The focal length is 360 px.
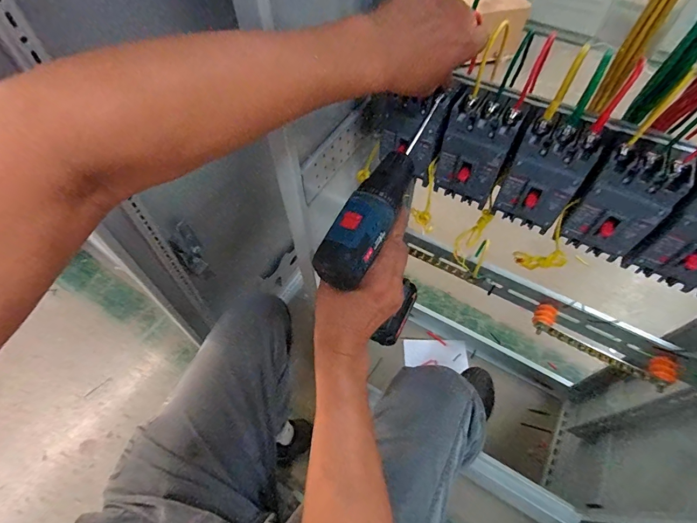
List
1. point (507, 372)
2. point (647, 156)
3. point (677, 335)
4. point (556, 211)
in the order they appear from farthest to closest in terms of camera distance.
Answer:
point (507, 372) → point (677, 335) → point (556, 211) → point (647, 156)

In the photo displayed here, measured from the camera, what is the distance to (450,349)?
47.10 inches

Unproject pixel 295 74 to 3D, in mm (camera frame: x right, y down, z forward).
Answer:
(-38, -134, 264)

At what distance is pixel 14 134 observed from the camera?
18.3 cm

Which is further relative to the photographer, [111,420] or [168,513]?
[111,420]

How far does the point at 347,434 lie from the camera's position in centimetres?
35.1

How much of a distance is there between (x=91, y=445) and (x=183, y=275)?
2.904ft

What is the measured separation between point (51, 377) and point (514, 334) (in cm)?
159.5

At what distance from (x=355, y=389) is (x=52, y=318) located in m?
1.454

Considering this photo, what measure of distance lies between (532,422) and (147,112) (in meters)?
1.270

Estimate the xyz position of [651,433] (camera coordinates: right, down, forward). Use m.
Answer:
(0.619, 0.351, 0.728)

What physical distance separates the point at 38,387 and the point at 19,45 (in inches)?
55.03

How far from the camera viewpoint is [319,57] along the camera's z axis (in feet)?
0.896

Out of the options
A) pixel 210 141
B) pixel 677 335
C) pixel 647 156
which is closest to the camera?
pixel 210 141

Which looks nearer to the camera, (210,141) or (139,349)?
(210,141)

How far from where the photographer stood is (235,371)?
22.99 inches

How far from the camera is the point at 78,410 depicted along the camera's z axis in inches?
45.14

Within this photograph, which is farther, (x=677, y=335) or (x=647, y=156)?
(x=677, y=335)

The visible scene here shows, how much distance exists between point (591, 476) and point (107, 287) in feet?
5.410

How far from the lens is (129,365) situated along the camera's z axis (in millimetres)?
1242

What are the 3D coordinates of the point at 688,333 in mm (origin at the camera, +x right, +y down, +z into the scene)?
(650, 138, 684)

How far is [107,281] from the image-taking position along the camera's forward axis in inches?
55.63

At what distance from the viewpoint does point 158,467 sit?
1.688 ft
